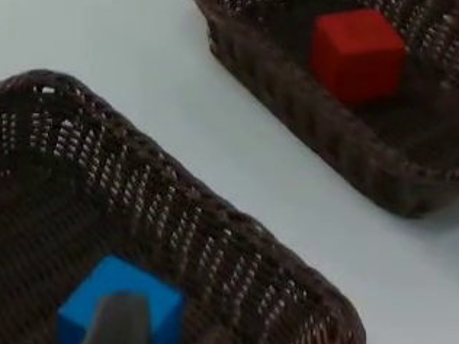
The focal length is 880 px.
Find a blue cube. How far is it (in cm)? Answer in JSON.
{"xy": [114, 276], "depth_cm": 47.4}
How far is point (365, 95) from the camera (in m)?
0.66
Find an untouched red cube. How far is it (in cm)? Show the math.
Pixel: (359, 51)
Opposite edges: (311, 57), (404, 57)
Apparent span = 404 - 311 = 93 px
True span: about 6.7 cm
Depth = focal length * true span / apparent span = 880 * 6.7 / 93 = 63.4 cm
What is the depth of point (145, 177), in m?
0.55
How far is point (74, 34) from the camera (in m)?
0.75
